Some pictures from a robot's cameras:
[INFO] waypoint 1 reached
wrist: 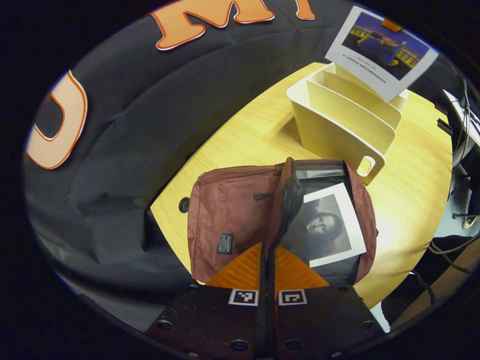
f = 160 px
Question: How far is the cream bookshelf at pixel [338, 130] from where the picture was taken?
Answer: The camera's distance to the cream bookshelf at pixel [338, 130] comes out to 234 mm.

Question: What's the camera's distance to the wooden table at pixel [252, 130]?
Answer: The wooden table at pixel [252, 130] is at a depth of 511 mm.

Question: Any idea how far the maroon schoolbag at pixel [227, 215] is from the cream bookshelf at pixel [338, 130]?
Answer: Taking depth into account, the maroon schoolbag at pixel [227, 215] and the cream bookshelf at pixel [338, 130] are 295 mm apart.

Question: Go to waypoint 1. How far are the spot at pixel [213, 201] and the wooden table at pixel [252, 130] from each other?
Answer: A string stretched from the spot at pixel [213, 201] to the wooden table at pixel [252, 130] would measure 306 mm.

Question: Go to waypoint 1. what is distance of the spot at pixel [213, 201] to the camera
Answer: Seen from the camera, the spot at pixel [213, 201] lies at a depth of 353 mm.

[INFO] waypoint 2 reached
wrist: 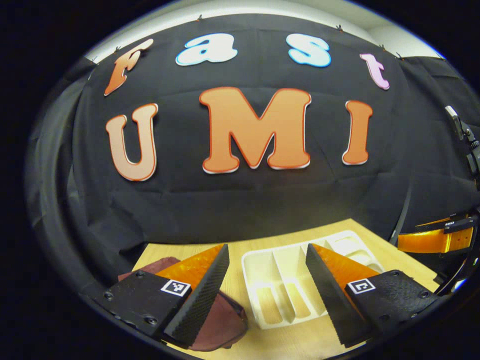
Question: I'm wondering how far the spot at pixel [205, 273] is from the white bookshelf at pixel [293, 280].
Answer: The Euclidean distance from the white bookshelf at pixel [293, 280] to the spot at pixel [205, 273] measures 487 mm.

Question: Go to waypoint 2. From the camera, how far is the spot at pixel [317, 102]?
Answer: Along the camera's viewing axis, the spot at pixel [317, 102] is 468 mm out.

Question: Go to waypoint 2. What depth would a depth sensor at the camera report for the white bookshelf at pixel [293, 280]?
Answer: From where the picture was taken, the white bookshelf at pixel [293, 280] is about 419 mm away.

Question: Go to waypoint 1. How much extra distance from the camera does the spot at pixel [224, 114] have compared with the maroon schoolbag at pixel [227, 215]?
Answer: The range offset of the spot at pixel [224, 114] beyond the maroon schoolbag at pixel [227, 215] is 181 mm.

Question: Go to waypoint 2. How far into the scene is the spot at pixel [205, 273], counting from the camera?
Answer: Relative to the camera, the spot at pixel [205, 273] sits at a depth of 97 mm.

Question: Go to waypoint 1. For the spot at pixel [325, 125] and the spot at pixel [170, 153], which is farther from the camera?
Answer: From the camera's viewpoint, the farther of the spot at pixel [325, 125] and the spot at pixel [170, 153] is the spot at pixel [170, 153].

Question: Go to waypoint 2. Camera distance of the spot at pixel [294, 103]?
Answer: In camera coordinates, the spot at pixel [294, 103] has a depth of 467 mm.

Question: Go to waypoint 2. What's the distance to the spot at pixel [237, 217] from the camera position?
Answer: The camera sees the spot at pixel [237, 217] at a depth of 617 mm.

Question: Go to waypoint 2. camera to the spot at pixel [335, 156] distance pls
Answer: The z-distance from the camera to the spot at pixel [335, 156] is 547 mm.

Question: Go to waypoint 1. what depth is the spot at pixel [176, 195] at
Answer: Along the camera's viewing axis, the spot at pixel [176, 195] is 519 mm out.

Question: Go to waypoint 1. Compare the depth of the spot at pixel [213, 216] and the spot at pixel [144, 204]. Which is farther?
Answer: As for the spot at pixel [213, 216] and the spot at pixel [144, 204], the farther away is the spot at pixel [144, 204].

